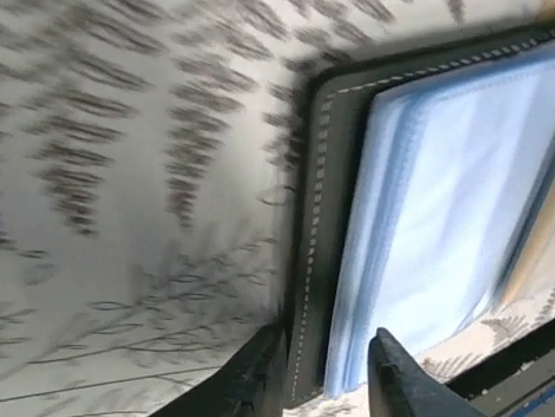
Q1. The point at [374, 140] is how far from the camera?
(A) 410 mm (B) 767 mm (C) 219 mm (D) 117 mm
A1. D

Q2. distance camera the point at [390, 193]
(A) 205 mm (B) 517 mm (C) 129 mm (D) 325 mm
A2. C

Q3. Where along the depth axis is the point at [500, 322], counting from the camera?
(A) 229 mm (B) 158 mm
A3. A

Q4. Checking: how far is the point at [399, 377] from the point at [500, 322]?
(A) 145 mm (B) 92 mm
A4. A

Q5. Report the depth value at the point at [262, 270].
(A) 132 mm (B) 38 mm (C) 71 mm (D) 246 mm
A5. A

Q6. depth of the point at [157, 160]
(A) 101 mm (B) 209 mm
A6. A

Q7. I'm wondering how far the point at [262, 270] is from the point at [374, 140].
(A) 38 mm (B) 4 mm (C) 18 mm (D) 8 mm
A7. A

